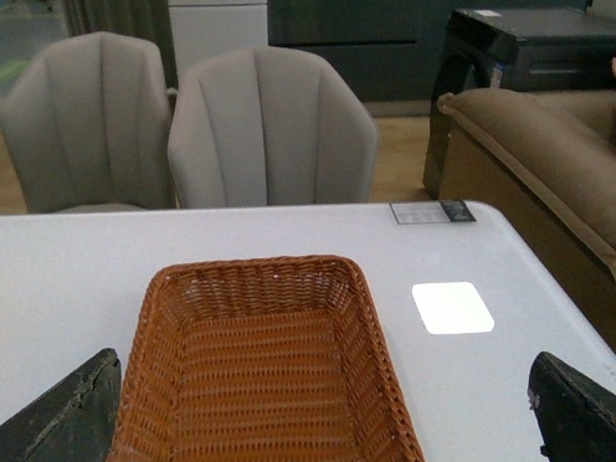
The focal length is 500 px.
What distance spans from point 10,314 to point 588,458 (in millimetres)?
684

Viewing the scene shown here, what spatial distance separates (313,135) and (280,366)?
2.226 feet

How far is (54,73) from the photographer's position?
4.198 ft

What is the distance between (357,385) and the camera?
48.4 cm

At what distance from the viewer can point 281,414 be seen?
0.471m

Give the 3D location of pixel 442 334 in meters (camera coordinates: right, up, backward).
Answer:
(0.161, -0.125, -0.595)

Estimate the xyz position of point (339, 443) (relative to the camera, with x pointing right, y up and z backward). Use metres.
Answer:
(0.029, -0.195, -0.445)

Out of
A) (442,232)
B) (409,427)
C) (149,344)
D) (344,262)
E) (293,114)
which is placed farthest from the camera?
(293,114)

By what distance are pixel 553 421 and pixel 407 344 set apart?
1.634 feet

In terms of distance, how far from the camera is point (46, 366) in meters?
0.534

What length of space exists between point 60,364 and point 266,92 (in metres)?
0.721

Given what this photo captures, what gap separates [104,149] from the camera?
135.2cm

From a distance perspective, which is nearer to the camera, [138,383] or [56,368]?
[138,383]

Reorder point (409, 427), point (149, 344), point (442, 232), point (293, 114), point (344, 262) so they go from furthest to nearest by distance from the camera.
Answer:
1. point (293, 114)
2. point (442, 232)
3. point (344, 262)
4. point (149, 344)
5. point (409, 427)

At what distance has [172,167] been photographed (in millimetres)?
999

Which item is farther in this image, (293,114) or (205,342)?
(293,114)

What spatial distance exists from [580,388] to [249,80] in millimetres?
1047

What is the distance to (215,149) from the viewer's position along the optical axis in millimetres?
1075

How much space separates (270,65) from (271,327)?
67.4cm

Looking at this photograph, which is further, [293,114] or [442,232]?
[293,114]

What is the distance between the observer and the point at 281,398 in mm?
488

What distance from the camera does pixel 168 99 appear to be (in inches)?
47.92

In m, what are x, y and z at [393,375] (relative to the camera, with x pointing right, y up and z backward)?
(0.075, -0.129, -0.437)
